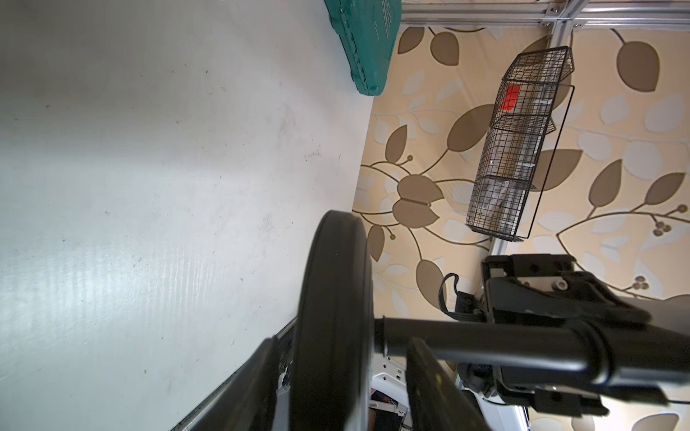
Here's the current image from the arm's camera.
Input: Camera distance of point column 281, row 53? A rough figure will do.
Output: 28 centimeters
Input: Please tell me the depth of point column 610, row 170 as seen from the camera. A rough figure will do.
Output: 57 centimeters
Input: quick q: point column 580, row 15 under 30 centimeters from the cam? Yes or no?
Output: no
Input: Find the depth of point column 433, row 213. A rough figure will do.
Output: 71 centimeters
Input: Who is nearer to the camera, point column 138, row 174 or point column 420, row 240?
Output: point column 138, row 174
Input: Has point column 171, row 46 got more than 30 centimeters of space between it and the camera? Yes or no?
Output: no
Input: Estimate, in the real 3D scene, the distance from point column 610, row 170 to point column 420, row 240. A rough figure will do.
Output: 47 centimeters
